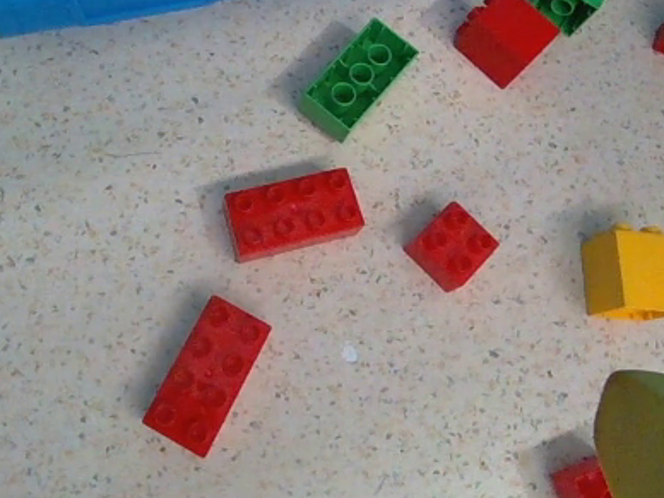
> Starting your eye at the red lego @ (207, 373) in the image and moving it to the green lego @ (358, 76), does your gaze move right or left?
right
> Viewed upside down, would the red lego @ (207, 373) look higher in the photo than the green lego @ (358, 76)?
yes
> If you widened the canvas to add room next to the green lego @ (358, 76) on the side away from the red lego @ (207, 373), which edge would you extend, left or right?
right
